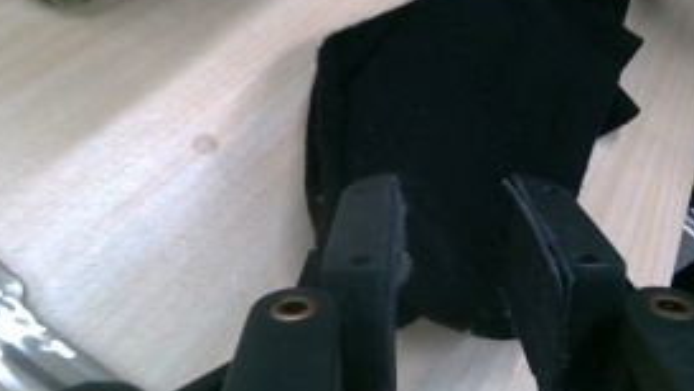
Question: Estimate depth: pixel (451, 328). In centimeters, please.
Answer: Somewhere near 15.2 centimeters.

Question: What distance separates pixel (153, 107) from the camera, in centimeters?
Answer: Maybe 14.7 centimeters.

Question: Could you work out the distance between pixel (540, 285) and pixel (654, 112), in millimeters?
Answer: Around 199 millimeters, point to point.

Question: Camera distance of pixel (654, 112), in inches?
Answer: Depth: 9.4 inches.

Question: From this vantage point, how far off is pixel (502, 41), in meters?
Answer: Roughly 0.210 meters from the viewpoint.

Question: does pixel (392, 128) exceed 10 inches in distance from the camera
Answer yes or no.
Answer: No.

